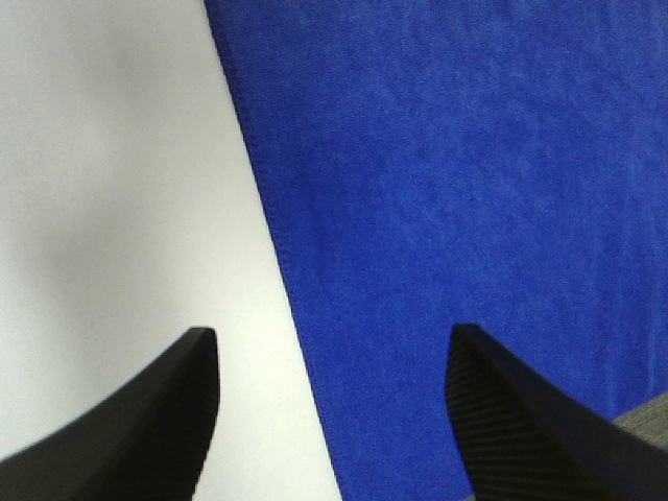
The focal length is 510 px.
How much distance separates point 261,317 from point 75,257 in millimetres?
87

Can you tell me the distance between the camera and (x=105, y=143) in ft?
0.710

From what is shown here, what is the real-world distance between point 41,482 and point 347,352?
0.220 meters

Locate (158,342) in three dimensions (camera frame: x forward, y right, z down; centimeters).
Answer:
(23.7, -8.0, 5.3)

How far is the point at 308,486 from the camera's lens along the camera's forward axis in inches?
10.96

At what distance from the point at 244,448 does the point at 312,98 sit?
17.7 centimetres

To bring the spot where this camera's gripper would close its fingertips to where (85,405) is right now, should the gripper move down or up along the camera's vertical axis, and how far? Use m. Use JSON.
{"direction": "down", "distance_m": 0.047}

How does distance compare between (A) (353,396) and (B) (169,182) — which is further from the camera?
(A) (353,396)

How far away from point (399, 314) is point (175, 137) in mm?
148

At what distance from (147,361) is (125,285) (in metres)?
0.037

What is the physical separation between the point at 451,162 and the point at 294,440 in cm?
17.0

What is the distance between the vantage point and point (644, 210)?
13.40 inches

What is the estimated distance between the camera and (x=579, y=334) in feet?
1.104

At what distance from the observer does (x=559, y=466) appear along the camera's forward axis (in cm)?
6.9

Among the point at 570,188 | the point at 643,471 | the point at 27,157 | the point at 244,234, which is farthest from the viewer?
the point at 570,188

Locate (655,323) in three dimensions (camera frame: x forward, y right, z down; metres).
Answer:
(0.363, 0.226, 0.067)

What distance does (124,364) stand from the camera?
0.764 feet

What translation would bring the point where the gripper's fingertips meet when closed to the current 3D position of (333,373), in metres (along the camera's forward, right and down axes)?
(0.153, 0.001, 0.045)

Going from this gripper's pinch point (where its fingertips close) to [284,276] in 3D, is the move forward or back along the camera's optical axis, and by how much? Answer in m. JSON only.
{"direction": "forward", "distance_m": 0.134}

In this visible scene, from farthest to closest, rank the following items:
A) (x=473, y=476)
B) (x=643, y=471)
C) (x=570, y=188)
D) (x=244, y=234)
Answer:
(x=570, y=188) → (x=244, y=234) → (x=473, y=476) → (x=643, y=471)

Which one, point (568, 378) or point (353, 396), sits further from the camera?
point (568, 378)

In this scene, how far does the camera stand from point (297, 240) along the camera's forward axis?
255 millimetres

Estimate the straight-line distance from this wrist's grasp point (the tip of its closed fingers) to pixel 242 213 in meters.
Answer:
0.134

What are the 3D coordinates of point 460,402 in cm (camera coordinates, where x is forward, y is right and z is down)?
(11.1, 2.8, 3.7)

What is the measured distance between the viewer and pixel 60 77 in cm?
20.7

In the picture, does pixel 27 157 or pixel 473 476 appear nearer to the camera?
pixel 473 476

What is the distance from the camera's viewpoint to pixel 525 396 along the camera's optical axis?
3.40 inches
